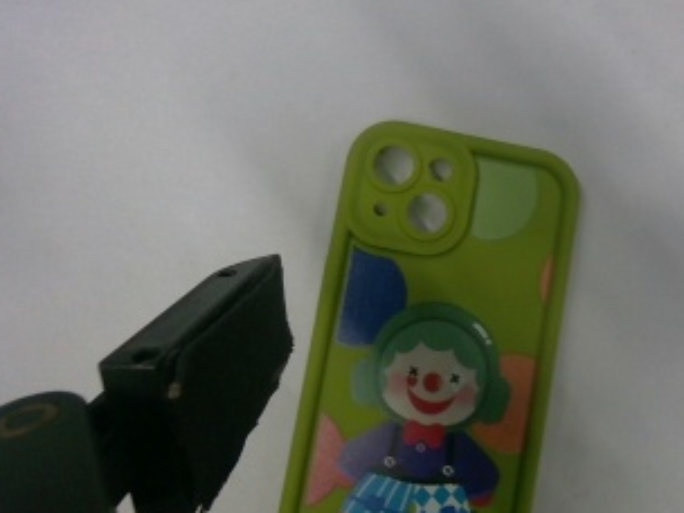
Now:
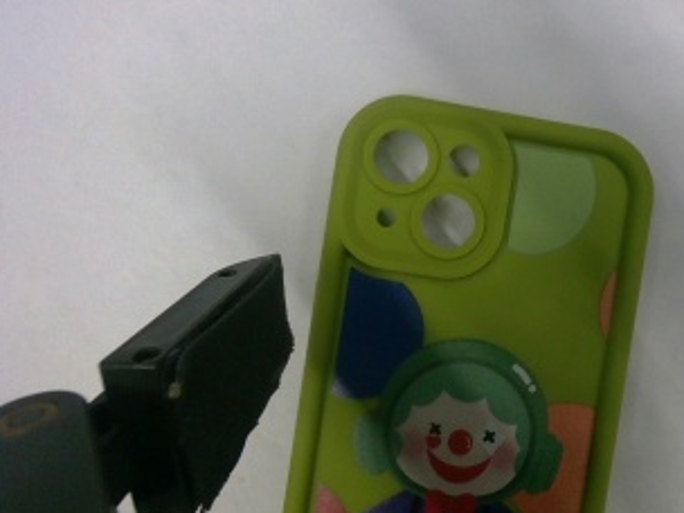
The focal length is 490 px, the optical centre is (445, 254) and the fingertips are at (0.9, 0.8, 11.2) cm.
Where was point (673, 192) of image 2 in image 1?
[599, 199]
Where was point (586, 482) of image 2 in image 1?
[529, 416]
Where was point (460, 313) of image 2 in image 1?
[434, 282]
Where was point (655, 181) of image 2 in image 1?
[583, 188]
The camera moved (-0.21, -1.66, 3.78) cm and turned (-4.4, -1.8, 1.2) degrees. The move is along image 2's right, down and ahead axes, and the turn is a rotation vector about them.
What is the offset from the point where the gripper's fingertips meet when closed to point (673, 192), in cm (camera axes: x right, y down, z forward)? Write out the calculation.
Same point in image 1: (599, 199)
Lens distortion: small
With the camera's turn undone = (599, 199) rotated by (4.4, 1.8, -1.2) degrees = (616, 156)
Parallax in x = 616 - 673 = -57 px
Pixels from centre = 616 - 445 = 171 px
Depth = (focal length × move right - pixels from centre × move ahead) / parallax = (490 × (-0.21) - 171 × 3.78) / (-57) = (-102.9 - 646.38) / (-57) = -749.28 / (-57) = 13.1 cm
Right of the camera = (x - centre x) × depth / focal length = (673 - 445) × 13.1 / 490 = 6.1 cm
Down from the camera = (y - centre y) × depth / focal length = (192 - 254) × 13.1 / 490 = -1.7 cm
From the fingertips = (right, down, depth) - fingertips = (6.1, -1.7, 13.1) - (0.9, 0.8, 11.2) = (5.2, -2.5, 1.9) cm
If I closed now, would that point be between the fingertips? no
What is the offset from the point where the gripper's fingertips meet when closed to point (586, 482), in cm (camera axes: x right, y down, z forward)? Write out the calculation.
Same point in image 1: (529, 416)
Lens distortion: small
With the camera's turn undone = (529, 416) rotated by (4.4, 1.8, -1.2) degrees = (546, 374)
Parallax in y = 374 - 482 = -108 px
Pixels from centre = 374 - 254 = 120 px
Depth = (focal length × move down - pixels from centre × move ahead) / parallax = (490 × (-1.66) - 120 × 3.78) / (-108) = (-813.4 - 453.6) / (-108) = -1267 / (-108) = 11.7 cm
Right of the camera = (x - centre x) × depth / focal length = (586 - 445) × 11.7 / 490 = 3.4 cm
Down from the camera = (y - centre y) × depth / focal length = (482 - 254) × 11.7 / 490 = 5.4 cm
From the fingertips = (right, down, depth) - fingertips = (3.4, 5.4, 11.7) - (0.9, 0.8, 11.2) = (2.5, 4.6, 0.5) cm
If I closed now, would that point be between the fingertips? no
